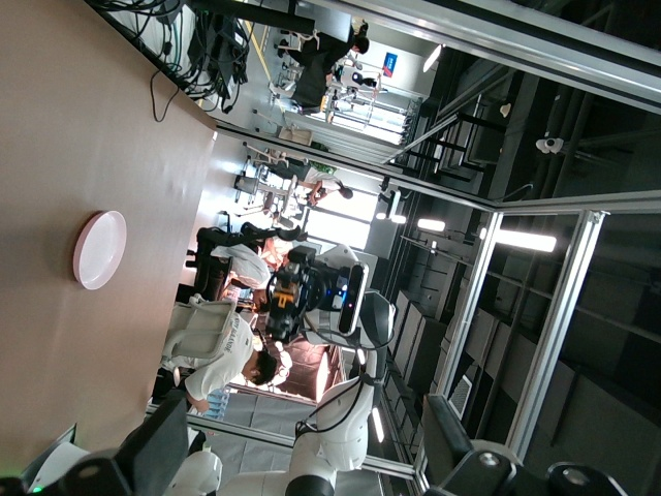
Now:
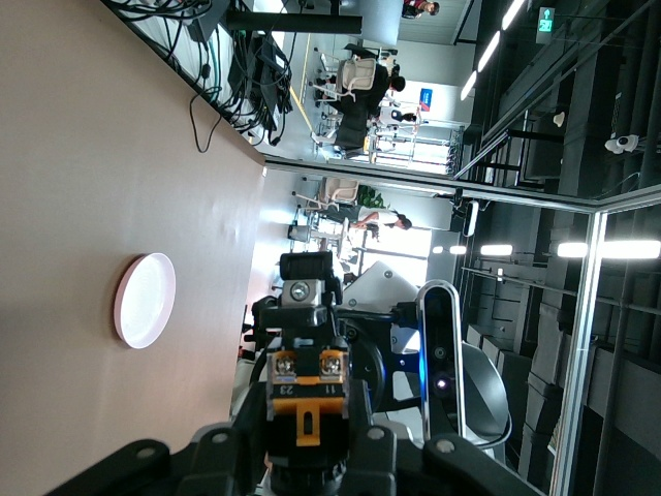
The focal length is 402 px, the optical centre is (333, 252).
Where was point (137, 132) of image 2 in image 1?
[104, 108]
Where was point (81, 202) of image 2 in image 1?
[54, 169]
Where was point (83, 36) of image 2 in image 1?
[65, 31]
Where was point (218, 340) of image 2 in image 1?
[158, 286]
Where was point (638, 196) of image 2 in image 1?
[523, 206]
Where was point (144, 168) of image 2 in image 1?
[107, 139]
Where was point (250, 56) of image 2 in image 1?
[210, 32]
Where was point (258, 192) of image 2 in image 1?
[207, 155]
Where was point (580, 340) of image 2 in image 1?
[466, 312]
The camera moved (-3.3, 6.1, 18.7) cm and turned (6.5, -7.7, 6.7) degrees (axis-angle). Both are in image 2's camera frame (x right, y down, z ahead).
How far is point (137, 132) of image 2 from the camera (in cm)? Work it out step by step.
Same point in image 1: (104, 108)
Lens distortion: small
Without the rotation = (104, 108) rotated by (-6.5, 7.7, -6.7) degrees = (165, 187)
Parallax in y = 187 − 132 = 55 px
Pixels from centre = 187 − 252 = -65 px
Depth = (focal length × move down − pixels from centre × move ahead) ÷ parallax = (402 × 6.1 − (-65) × 18.7) ÷ 55 = (2452.2 − (-1215.5)) ÷ 55 = 3667.7 ÷ 55 = 66.7 cm
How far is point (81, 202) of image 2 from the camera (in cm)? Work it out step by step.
Same point in image 1: (54, 169)
Lens distortion: small
Without the rotation = (54, 169) rotated by (-6.5, 7.7, -6.7) degrees = (126, 247)
Parallax in x = 126 − 81 = 45 px
Pixels from centre = 126 − 333 = -207 px
Depth = (focal length × move right − pixels from centre × move ahead) ÷ parallax = (402 × (-3.3) − (-207) × 18.7) ÷ 45 = (-1326.6 − (-3870.9)) ÷ 45 = 2544.3 ÷ 45 = 56.5 cm
